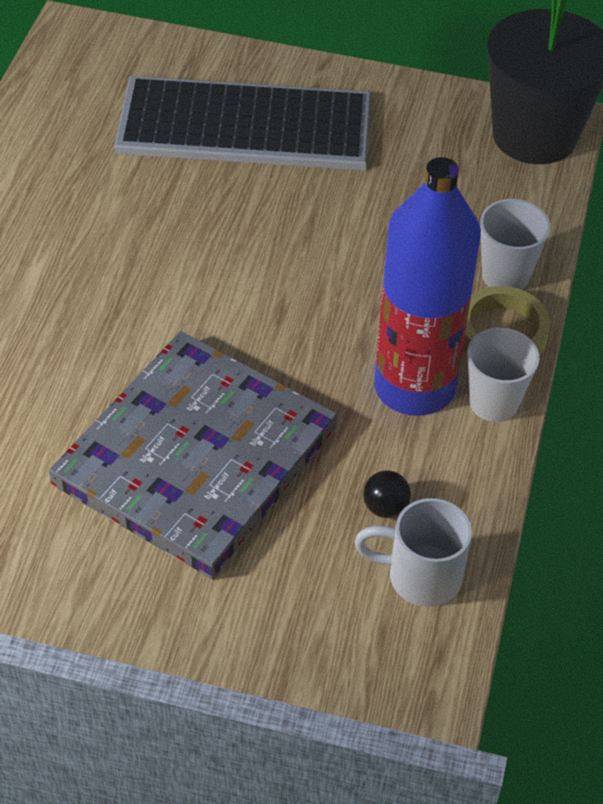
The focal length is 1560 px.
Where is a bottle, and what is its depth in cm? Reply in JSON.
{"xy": [426, 294], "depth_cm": 148.4}
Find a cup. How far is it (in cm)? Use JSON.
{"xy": [512, 232], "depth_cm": 174.4}
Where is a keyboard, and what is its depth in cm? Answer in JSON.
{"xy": [244, 123], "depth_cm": 188.0}
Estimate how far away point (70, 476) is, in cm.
154.0
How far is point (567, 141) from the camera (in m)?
1.847
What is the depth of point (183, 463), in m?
1.553
